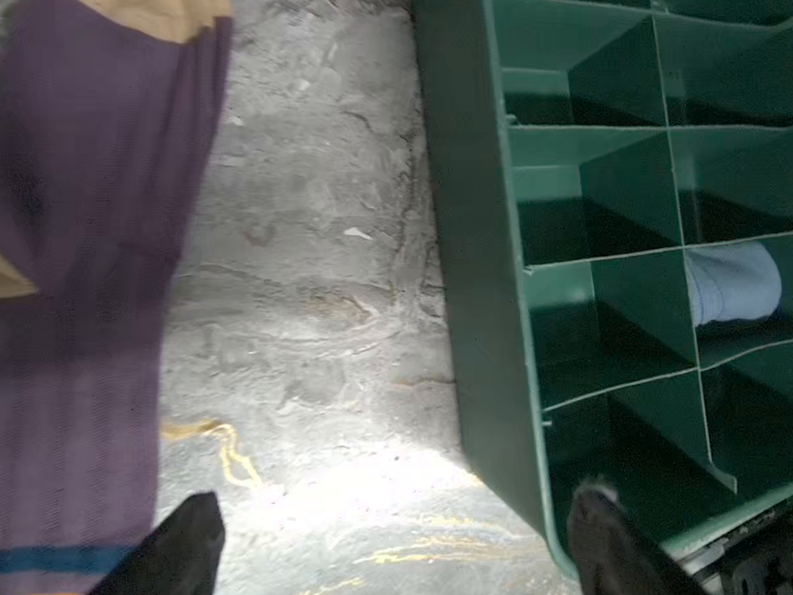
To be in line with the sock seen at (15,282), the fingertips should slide 15.9 centimetres left.
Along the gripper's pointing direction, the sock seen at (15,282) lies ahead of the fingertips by 10.4 centimetres.
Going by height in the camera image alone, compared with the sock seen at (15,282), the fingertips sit lower.
